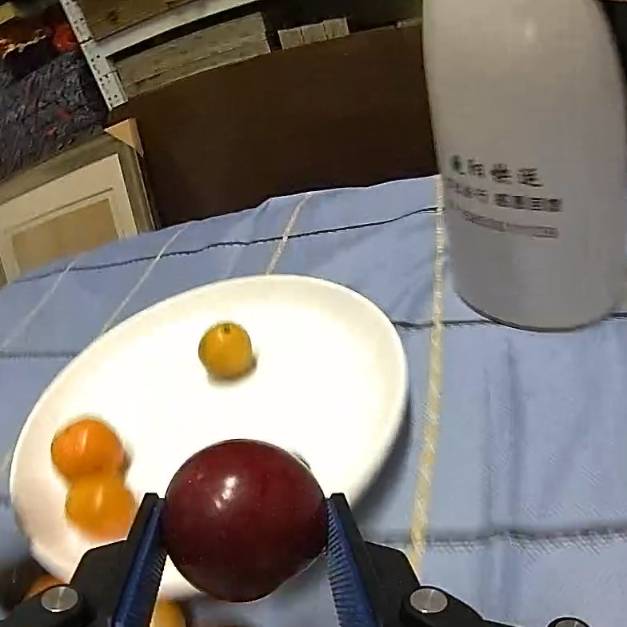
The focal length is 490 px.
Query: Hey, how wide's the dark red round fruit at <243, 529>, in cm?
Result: about 3.9 centimeters
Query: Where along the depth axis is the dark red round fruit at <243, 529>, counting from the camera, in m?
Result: about 0.103 meters
